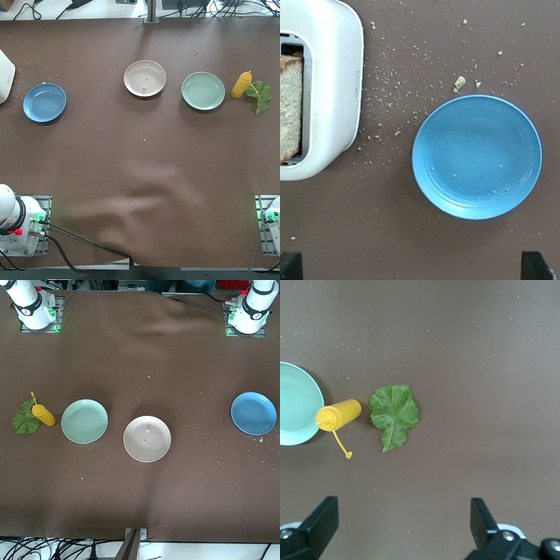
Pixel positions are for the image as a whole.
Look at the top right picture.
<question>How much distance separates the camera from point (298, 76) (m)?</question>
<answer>Around 0.408 m.</answer>
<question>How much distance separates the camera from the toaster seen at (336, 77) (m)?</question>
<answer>Around 0.428 m.</answer>
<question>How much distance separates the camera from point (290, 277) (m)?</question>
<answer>Around 0.142 m.</answer>
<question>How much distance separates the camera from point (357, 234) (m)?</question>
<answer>Around 0.631 m.</answer>
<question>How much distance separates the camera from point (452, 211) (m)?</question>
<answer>Around 0.587 m.</answer>
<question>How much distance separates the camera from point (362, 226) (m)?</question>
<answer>Around 0.627 m.</answer>
